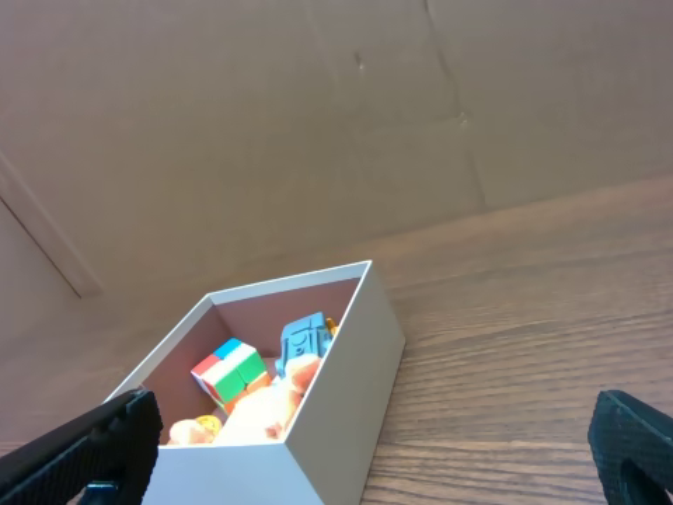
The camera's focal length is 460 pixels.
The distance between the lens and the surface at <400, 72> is 55.3 cm.
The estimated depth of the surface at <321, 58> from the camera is 57.7 cm.
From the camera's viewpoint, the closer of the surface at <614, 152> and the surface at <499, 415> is the surface at <499, 415>.
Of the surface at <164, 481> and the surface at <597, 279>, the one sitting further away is the surface at <597, 279>.
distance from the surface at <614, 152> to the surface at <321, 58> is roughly 37.5 cm
